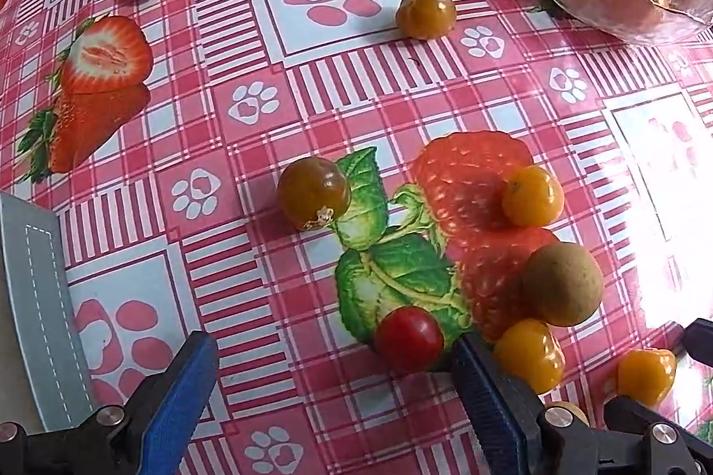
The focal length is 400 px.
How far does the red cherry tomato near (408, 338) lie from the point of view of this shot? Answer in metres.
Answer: About 0.107 metres.
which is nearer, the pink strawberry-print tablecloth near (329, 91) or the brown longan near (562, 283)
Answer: The brown longan.
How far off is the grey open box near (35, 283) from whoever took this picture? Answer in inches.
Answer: About 4.3 inches.
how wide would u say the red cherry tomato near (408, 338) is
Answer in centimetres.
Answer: About 1.9 centimetres.
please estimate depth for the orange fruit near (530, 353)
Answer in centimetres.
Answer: About 10.0 centimetres.
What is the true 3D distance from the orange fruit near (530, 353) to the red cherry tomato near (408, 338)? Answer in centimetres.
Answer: About 3.7 centimetres.
